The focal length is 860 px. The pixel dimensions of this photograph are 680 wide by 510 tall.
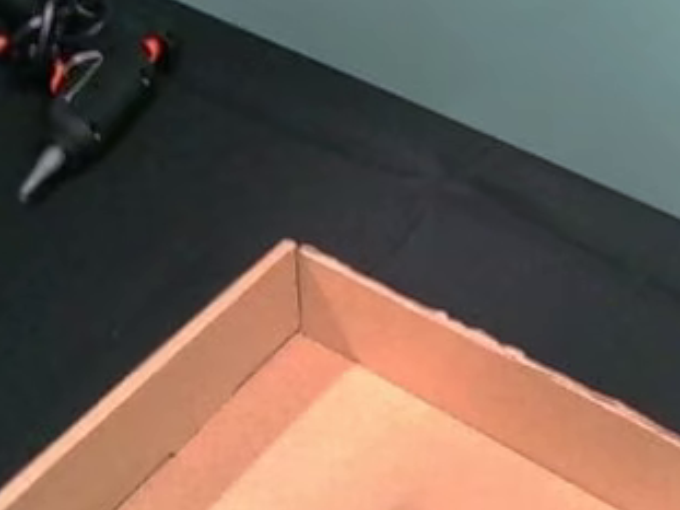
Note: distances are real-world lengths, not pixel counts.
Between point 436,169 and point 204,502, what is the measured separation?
7.07 inches

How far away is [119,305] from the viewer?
1.030 feet

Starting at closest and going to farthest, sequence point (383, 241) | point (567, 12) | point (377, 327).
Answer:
point (377, 327) < point (383, 241) < point (567, 12)

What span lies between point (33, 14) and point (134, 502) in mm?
239

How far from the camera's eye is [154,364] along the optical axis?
0.243m

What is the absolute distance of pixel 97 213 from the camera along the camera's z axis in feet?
1.146

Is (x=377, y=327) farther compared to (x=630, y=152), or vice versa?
(x=630, y=152)

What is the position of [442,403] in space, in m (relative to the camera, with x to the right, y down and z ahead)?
(0.033, 0.048, 0.278)

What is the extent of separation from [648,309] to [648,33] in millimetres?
355

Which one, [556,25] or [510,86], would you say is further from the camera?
[510,86]

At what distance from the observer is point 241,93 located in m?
0.410

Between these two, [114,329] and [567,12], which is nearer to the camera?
[114,329]

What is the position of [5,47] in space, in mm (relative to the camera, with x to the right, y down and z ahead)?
(-149, -92, 387)

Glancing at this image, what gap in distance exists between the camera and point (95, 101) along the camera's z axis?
0.370 metres

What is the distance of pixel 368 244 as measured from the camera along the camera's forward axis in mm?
339

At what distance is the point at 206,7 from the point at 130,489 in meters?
0.726

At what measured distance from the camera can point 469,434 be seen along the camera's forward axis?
27.4cm

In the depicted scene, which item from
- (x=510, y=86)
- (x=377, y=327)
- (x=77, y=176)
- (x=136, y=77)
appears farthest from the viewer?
(x=510, y=86)

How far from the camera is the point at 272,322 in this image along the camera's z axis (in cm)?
28.5

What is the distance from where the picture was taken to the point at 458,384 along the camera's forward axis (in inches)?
10.53

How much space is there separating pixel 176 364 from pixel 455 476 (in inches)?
3.63

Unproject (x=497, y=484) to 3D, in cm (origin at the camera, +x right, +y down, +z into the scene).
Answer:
(4.8, 7.1, 26.1)

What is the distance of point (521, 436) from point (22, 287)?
189 millimetres
